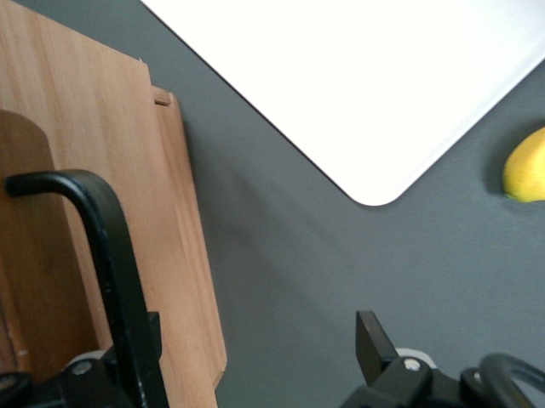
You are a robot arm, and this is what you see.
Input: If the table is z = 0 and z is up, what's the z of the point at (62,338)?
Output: 0.269 m
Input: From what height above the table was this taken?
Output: 0.366 m
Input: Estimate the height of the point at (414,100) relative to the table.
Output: 0.000 m
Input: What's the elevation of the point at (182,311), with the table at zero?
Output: 0.180 m
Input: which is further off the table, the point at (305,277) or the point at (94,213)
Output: the point at (94,213)
